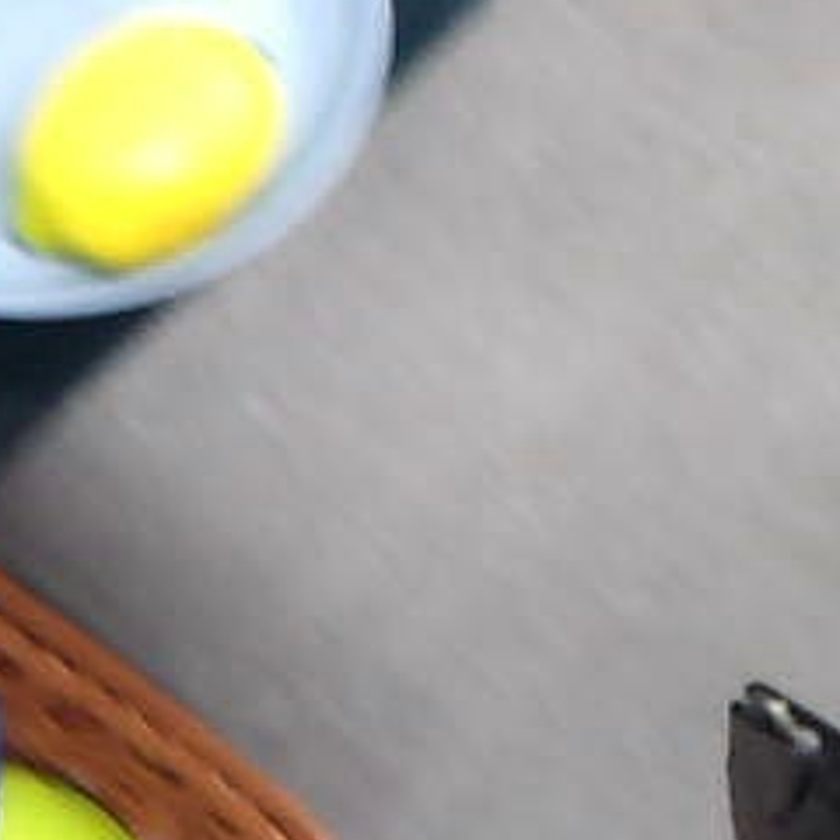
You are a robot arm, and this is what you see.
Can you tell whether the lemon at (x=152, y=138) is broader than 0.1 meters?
No

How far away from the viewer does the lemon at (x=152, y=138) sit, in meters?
Around 0.408 meters.

